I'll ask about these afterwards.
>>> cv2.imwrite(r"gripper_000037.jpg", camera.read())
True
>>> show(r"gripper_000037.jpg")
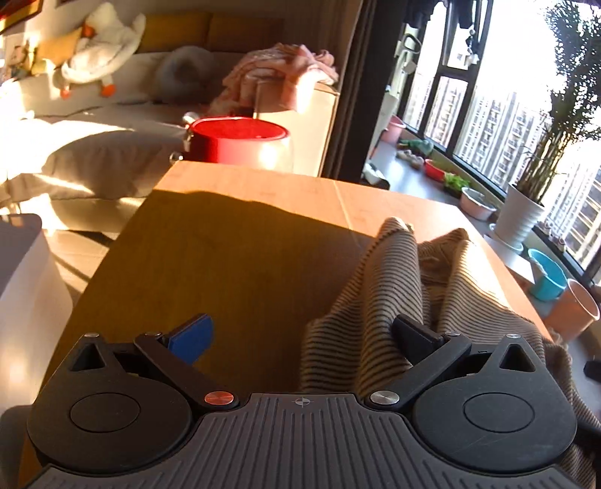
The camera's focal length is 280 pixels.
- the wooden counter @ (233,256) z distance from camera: 11 in
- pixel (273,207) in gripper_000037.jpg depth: 14 in
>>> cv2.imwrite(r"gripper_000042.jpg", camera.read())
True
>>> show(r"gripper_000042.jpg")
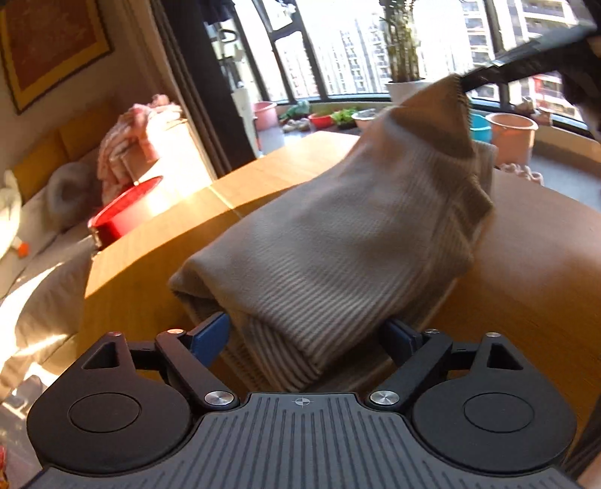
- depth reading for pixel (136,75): 47 in
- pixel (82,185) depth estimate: 40 in
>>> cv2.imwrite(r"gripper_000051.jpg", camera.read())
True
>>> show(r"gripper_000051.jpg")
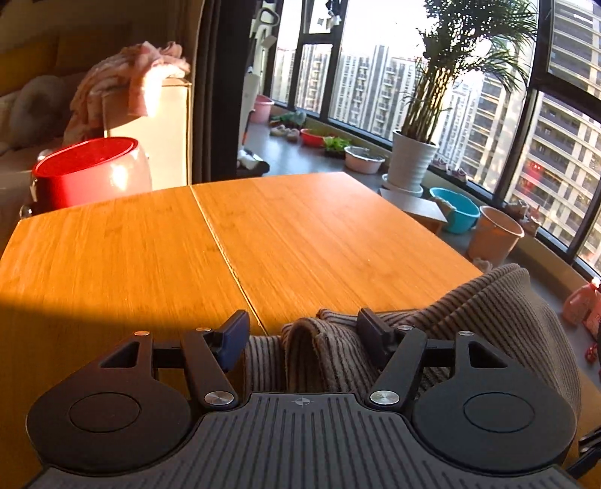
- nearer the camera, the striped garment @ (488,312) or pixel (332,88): the striped garment @ (488,312)
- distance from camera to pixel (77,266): 8 in
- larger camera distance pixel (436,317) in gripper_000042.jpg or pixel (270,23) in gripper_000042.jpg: pixel (270,23) in gripper_000042.jpg
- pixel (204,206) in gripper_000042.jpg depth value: 17 in
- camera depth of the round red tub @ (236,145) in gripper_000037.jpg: 19 in
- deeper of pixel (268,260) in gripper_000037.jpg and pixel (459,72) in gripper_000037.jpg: pixel (459,72) in gripper_000037.jpg
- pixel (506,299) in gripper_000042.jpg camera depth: 6 in
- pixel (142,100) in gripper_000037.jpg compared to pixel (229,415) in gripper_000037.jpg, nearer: pixel (229,415) in gripper_000037.jpg
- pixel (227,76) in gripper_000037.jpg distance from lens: 31 in
